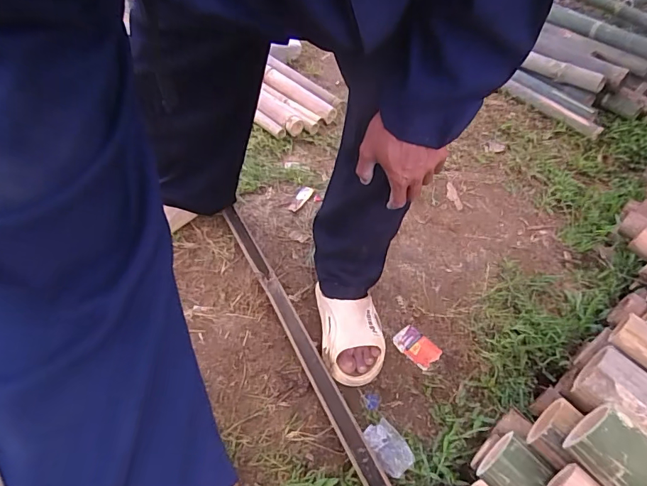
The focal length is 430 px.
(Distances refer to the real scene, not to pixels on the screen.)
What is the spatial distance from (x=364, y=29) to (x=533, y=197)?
3.312 ft

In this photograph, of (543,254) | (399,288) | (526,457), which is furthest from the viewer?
(543,254)

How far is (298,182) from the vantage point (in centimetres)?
118.3

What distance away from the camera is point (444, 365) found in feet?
2.697

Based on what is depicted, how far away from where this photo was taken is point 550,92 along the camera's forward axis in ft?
5.001

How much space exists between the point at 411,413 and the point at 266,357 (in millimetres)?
279

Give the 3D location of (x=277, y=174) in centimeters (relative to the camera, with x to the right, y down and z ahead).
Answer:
(-12.8, -19.1, 122.3)

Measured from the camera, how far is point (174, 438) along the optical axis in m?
0.288

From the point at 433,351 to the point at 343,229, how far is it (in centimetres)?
31.2

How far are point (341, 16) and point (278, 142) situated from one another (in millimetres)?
953

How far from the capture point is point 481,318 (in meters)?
0.892

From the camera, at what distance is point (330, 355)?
0.781 m

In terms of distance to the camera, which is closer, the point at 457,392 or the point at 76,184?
the point at 76,184

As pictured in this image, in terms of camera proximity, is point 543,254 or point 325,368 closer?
point 325,368

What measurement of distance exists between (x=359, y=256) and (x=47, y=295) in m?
0.571

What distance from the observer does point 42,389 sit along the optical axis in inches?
9.65

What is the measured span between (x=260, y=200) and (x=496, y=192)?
66.5cm

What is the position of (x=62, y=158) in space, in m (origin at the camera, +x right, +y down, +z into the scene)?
(-0.121, -0.039, 0.207)

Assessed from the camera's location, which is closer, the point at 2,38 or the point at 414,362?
the point at 2,38

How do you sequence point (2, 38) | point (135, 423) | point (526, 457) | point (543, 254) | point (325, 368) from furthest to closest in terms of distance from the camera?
point (543, 254), point (325, 368), point (526, 457), point (135, 423), point (2, 38)

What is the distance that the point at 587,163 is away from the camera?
1.331 m

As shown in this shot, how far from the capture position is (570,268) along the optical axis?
1.019m

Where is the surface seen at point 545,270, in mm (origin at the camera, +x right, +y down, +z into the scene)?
(531, 65, 1014)
